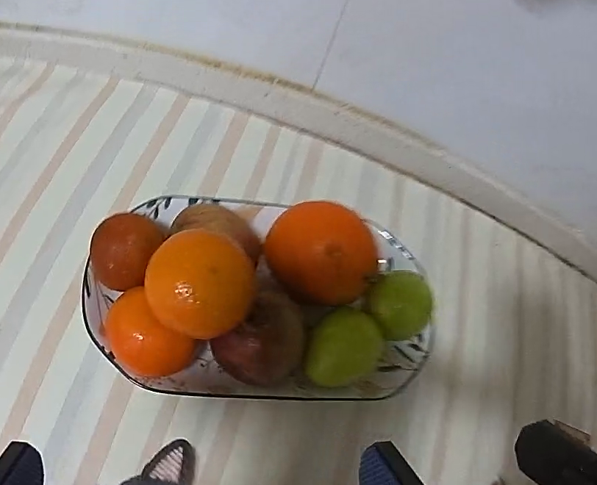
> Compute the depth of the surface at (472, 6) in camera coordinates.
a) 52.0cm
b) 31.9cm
b
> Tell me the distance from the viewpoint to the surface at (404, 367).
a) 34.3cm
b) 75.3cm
a
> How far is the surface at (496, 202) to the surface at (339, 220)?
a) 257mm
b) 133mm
a
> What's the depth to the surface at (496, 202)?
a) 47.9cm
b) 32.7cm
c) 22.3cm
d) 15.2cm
a
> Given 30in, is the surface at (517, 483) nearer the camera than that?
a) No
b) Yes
b
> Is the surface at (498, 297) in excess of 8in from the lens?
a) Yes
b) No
a
